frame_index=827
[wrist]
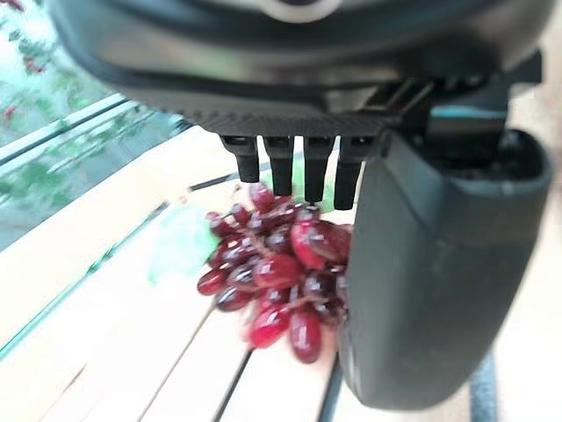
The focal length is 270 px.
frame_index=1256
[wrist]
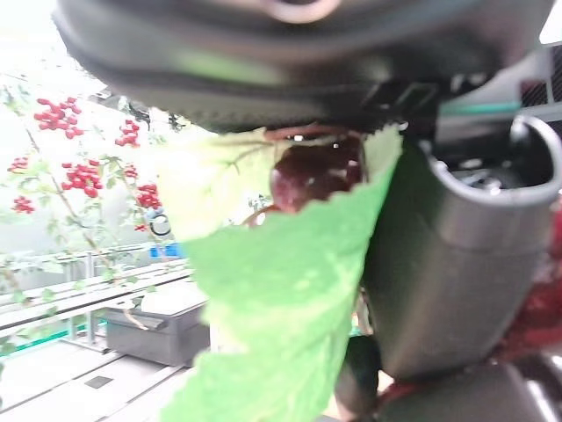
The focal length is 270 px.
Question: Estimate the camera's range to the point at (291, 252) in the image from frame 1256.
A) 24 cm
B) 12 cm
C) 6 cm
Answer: C)

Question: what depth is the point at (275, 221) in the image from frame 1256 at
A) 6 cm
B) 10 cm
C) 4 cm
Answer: A)

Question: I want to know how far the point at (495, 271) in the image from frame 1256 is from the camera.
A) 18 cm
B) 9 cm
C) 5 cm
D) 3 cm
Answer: C)

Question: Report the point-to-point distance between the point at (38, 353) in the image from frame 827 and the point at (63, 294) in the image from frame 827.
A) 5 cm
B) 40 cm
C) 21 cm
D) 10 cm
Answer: A)

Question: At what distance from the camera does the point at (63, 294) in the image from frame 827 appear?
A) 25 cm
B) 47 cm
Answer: A)

